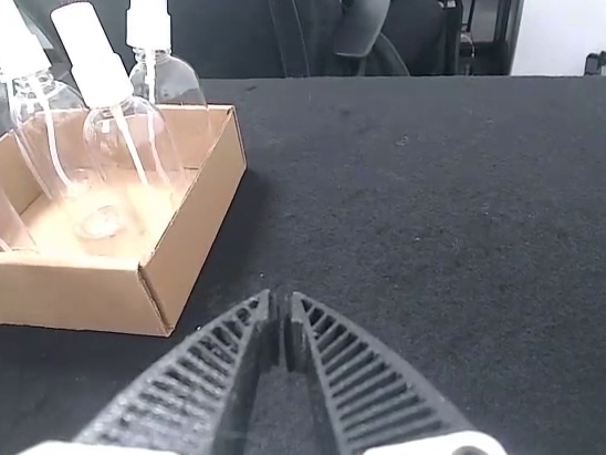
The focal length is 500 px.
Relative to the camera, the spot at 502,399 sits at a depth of 21.1 centimeters.
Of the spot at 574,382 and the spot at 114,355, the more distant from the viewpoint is the spot at 114,355.
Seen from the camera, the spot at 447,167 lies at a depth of 31.9 centimeters.
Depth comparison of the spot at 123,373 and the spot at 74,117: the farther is the spot at 74,117.
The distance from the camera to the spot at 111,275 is 23.1 centimeters.
